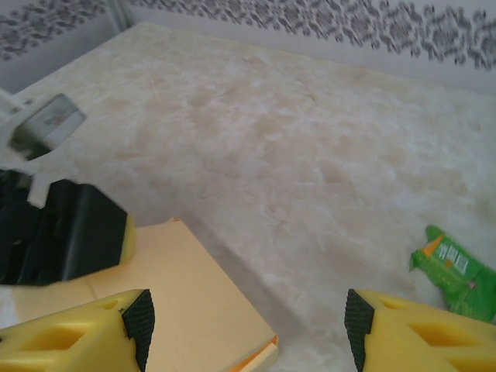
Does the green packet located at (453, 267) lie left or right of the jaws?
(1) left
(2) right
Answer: 2
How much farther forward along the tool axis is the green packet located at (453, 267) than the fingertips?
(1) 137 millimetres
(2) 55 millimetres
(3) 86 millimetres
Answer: 1
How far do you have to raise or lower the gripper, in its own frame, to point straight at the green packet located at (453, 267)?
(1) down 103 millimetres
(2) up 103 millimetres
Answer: 1
